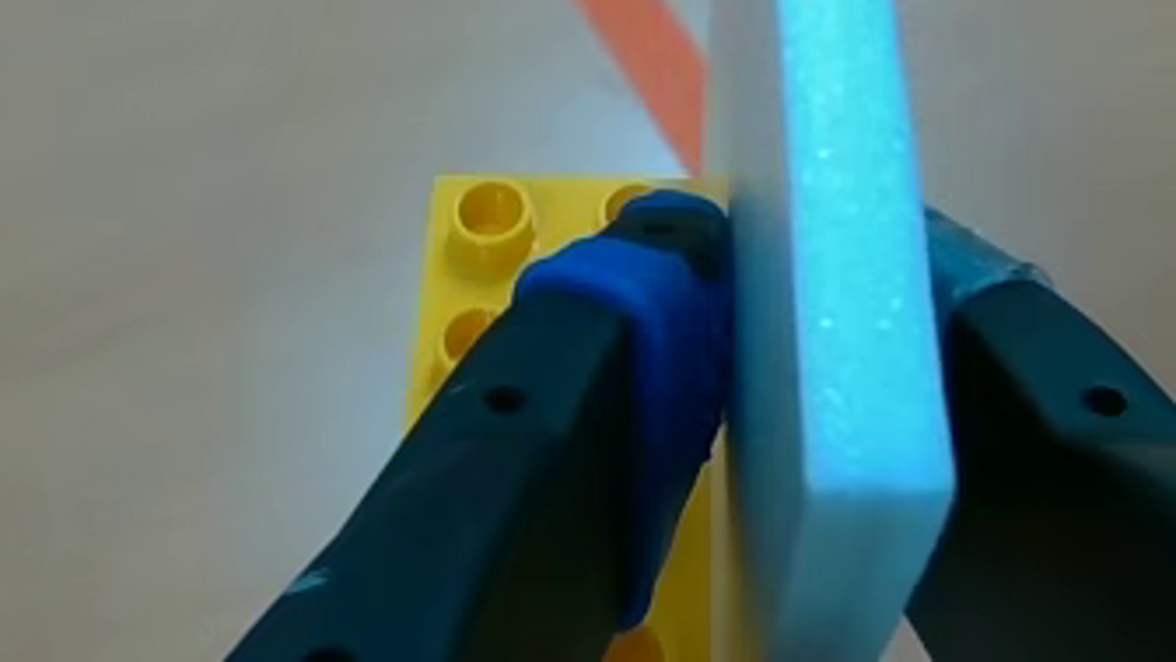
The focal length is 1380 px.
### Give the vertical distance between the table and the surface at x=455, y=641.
Its height is 16.4 centimetres.

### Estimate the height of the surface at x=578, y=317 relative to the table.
It's 14.7 centimetres up.

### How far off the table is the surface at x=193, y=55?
It's 0.0 centimetres up.

